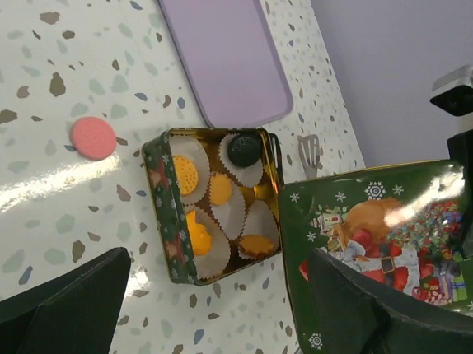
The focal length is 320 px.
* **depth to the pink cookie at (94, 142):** 325 millimeters
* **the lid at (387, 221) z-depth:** 289 millimeters
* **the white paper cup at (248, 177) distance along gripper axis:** 234 millimeters
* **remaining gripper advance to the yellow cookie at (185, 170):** 200 millimeters
